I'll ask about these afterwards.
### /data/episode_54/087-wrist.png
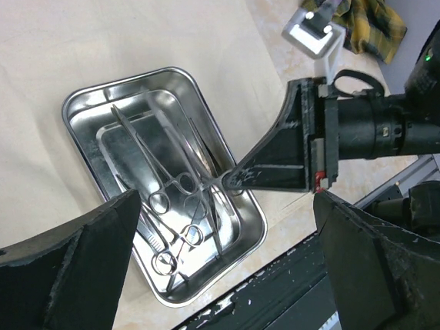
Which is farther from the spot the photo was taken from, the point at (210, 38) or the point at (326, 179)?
The point at (210, 38)
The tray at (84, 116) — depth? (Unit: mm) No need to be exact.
Approx. 335 mm
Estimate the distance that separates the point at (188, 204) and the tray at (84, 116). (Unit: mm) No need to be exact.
Approx. 158 mm
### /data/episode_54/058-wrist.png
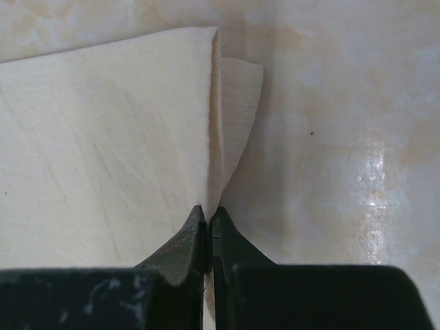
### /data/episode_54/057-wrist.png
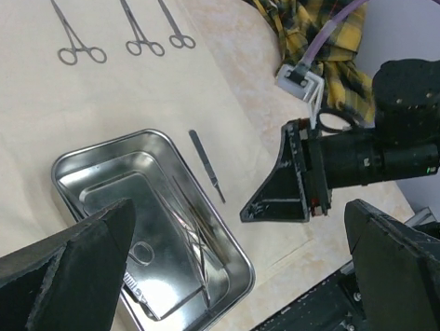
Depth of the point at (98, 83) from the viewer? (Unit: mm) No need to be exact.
Approx. 519 mm
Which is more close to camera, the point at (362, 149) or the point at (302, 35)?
The point at (362, 149)
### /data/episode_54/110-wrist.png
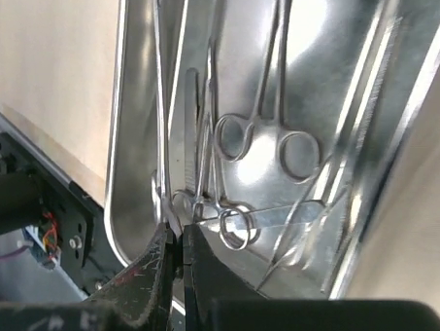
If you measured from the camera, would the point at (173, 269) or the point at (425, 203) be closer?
The point at (173, 269)
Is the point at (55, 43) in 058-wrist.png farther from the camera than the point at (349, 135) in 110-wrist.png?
No
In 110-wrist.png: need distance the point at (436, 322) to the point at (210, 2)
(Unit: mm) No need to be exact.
Approx. 215 mm
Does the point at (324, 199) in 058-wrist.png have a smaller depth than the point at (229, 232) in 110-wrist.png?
Yes
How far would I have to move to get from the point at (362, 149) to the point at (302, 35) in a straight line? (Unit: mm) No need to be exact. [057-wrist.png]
Approx. 548 mm
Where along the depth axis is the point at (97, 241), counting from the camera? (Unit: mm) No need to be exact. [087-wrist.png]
Approx. 104 mm
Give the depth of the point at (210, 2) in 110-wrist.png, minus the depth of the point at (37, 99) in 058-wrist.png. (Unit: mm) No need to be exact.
57 mm
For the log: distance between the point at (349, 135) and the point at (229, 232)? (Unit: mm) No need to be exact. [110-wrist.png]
Approx. 101 mm
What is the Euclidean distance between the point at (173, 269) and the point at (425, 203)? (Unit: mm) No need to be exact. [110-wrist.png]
Approx. 125 mm
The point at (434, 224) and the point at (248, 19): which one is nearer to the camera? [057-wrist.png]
The point at (434, 224)
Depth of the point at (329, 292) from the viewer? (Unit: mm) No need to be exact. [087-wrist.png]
Approx. 452 mm
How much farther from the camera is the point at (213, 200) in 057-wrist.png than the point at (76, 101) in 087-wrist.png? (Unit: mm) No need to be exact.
213 mm
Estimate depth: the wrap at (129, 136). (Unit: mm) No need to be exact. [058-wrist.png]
Approx. 154 mm
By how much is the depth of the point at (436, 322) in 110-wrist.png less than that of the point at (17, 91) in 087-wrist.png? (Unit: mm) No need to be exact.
272 mm
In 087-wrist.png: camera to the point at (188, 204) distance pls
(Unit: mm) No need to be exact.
Approx. 373 mm
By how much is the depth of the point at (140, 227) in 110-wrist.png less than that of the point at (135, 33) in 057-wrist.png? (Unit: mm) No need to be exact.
335 mm
